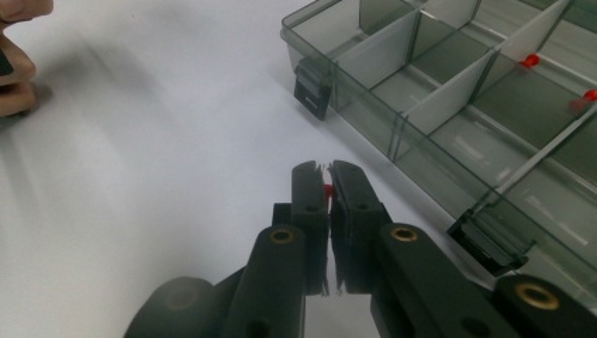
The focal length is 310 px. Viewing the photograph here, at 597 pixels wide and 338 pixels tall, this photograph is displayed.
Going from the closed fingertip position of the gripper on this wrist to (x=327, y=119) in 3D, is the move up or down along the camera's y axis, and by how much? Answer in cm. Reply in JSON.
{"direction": "up", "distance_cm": 4.0}

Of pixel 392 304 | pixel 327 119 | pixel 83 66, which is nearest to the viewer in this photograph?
pixel 392 304

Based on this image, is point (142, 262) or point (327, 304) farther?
point (142, 262)

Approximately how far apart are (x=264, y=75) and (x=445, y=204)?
148 mm

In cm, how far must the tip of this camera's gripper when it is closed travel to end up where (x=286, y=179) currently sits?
6.7

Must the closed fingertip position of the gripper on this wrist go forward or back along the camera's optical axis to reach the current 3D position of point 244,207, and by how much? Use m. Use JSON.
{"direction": "forward", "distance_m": 0.061}

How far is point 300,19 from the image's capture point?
18.7cm

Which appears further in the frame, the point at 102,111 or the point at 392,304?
the point at 102,111

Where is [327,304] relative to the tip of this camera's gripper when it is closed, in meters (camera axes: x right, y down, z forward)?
(0.005, 0.055, 0.031)

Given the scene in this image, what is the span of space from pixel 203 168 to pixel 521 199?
17.6 centimetres

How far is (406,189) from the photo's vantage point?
0.17 metres

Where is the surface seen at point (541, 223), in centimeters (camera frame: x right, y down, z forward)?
(11.8, 2.6, 14.6)

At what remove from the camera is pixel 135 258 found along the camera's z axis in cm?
16.8

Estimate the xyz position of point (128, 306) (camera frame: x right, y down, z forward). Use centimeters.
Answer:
(-8.6, 7.0, 15.6)

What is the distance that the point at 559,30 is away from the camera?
0.596 feet

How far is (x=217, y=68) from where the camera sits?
0.23m

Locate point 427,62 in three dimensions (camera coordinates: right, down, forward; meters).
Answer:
(0.082, -0.067, 0.192)

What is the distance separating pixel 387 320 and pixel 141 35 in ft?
0.97

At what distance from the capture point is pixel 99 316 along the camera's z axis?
0.15 metres

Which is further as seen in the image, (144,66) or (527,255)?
(144,66)

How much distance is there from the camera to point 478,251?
0.13 metres

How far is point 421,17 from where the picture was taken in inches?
6.84

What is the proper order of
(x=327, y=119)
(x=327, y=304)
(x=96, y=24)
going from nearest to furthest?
(x=327, y=304)
(x=327, y=119)
(x=96, y=24)

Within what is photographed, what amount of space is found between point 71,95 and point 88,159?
0.07 meters

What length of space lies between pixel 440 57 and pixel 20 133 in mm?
301

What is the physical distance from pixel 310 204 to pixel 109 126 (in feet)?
0.66

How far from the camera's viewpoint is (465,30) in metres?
0.22
